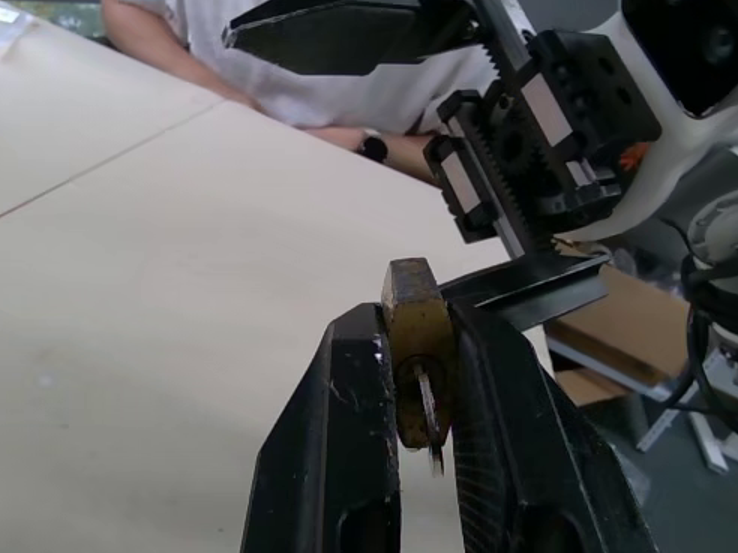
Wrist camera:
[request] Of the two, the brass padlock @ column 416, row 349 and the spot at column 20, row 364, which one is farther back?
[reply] The farther one is the spot at column 20, row 364.
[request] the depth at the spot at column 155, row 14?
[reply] The spot at column 155, row 14 sits about 76.1 cm away.
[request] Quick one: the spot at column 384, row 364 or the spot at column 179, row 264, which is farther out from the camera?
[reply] The spot at column 179, row 264 is deeper.
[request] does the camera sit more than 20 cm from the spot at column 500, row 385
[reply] no
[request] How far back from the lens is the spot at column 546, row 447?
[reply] The depth is 6.4 cm.
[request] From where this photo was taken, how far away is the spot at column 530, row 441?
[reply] The spot at column 530, row 441 sits about 6.4 cm away.
